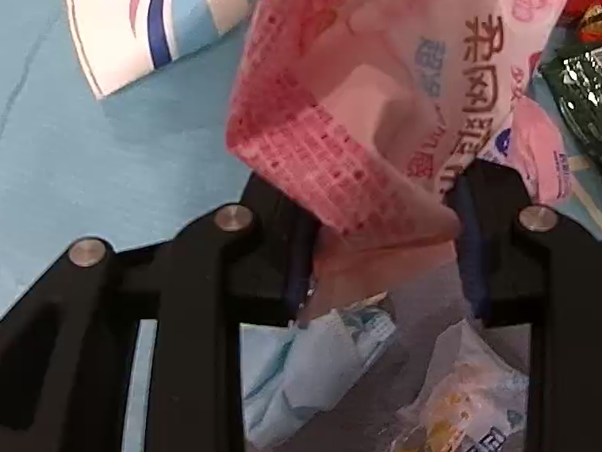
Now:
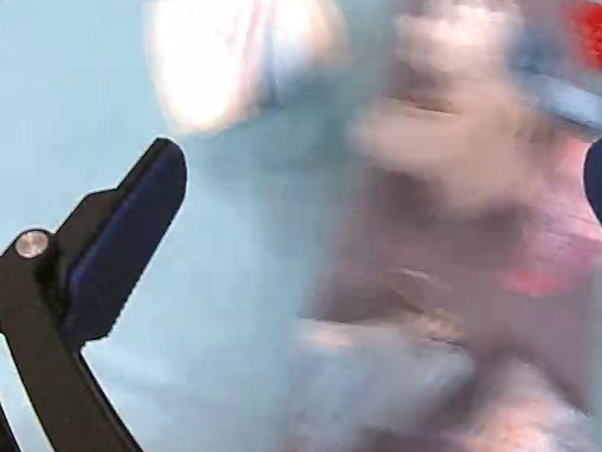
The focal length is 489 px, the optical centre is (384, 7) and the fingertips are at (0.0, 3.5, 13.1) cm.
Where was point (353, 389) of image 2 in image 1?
[292, 364]
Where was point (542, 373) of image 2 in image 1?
[480, 339]
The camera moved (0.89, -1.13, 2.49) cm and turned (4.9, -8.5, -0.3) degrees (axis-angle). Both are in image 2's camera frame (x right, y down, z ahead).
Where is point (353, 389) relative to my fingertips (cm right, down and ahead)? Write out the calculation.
Match in image 1: (292, 364)
Lens distortion: too large to triangulate
Depth by eye ~ 18.8 cm
Right of the camera ~ -1.5 cm
Down from the camera ~ 19.0 cm
Offset = (right, down, depth) - fingertips = (-1.5, 19.0, 18.8) - (0.0, 3.5, 13.1) = (-1.5, 15.5, 5.7) cm
Between the fingers? no
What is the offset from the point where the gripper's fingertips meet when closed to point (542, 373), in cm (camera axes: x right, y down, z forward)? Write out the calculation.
Match in image 1: (480, 339)
Lens distortion: too large to triangulate
Depth by eye ~ 21.0 cm
Right of the camera ~ 9.1 cm
Down from the camera ~ 20.9 cm
Offset = (right, down, depth) - fingertips = (9.1, 20.9, 21.0) - (0.0, 3.5, 13.1) = (9.1, 17.4, 7.9) cm
Between the fingers? no
